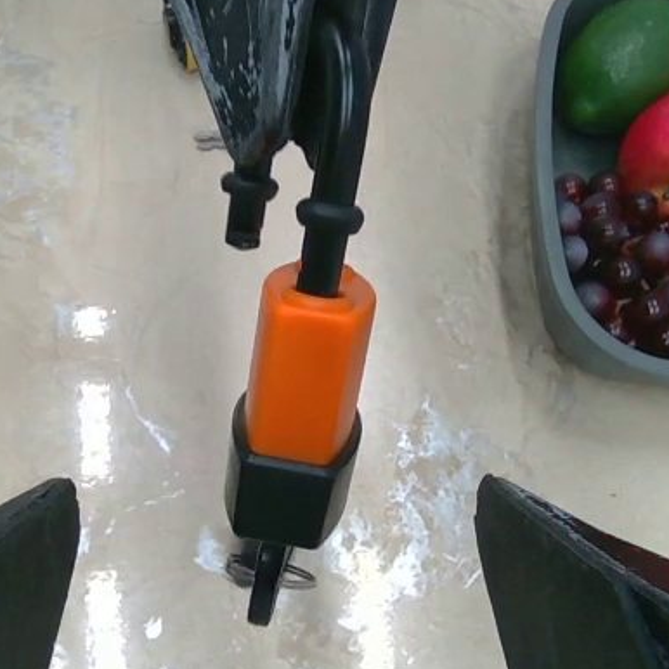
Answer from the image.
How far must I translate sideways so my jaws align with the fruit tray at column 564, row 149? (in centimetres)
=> 17.3 centimetres to the right
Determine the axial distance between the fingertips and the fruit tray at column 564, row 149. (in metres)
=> 0.307 metres
